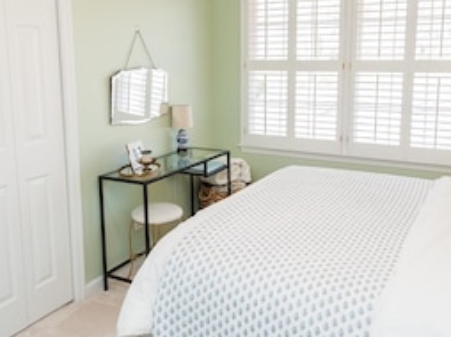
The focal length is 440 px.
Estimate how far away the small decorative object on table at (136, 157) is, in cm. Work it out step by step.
Edges: (133, 141), (139, 174)
Real span ≈ 21.5 cm
Span in the image = √((139 − 133)² + (174 − 141)²) = 34 px
Distance from the camera = focal length × real span / span in the image = 440 × 21.5 / 34 = 278.2 cm
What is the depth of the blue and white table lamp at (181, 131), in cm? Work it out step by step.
Edges: (179, 104), (183, 152)
Real span ≈ 35.8 cm
Span in the image = √((183 − 179)² + (152 − 104)²) = 48 px
Distance from the camera = focal length × real span / span in the image = 440 × 35.8 / 48 = 328.2 cm
